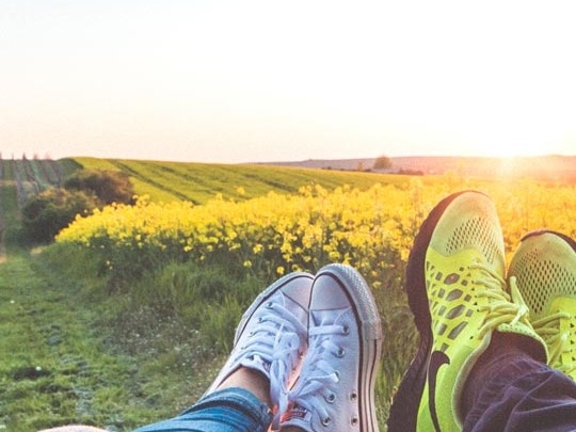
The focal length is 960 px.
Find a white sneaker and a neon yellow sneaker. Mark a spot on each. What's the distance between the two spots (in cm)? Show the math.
White sneaker: at (272, 334), depth: about 111.5 cm
Neon yellow sneaker: at (564, 305), depth: about 122.1 cm
Difference in the image plane: about 35.5 cm
Depth difference = 122.1 - 111.5 = 10.6 cm
Total distance = sqrt(difference in the image plane^2 + depth difference^2) = sqrt(35.5^2 + 10.6^2) = 37.0 cm
